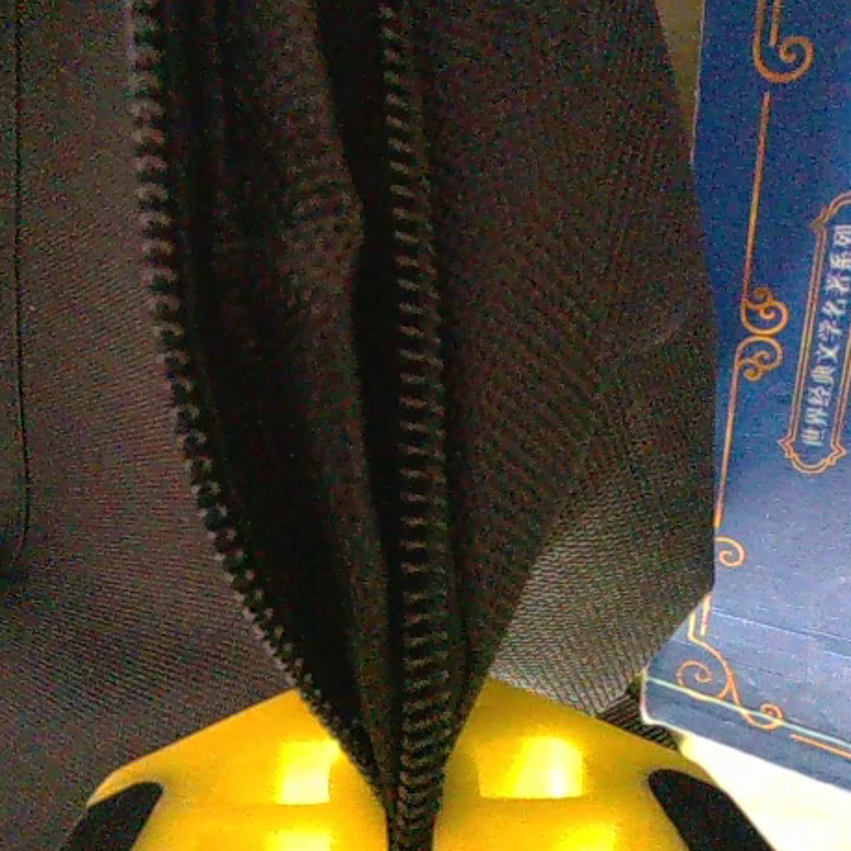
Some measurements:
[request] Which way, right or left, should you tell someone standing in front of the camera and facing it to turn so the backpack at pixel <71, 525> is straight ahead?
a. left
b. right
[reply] b.
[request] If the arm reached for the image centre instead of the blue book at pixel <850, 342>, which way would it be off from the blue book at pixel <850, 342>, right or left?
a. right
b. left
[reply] b.
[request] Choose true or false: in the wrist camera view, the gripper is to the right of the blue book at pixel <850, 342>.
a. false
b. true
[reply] a.
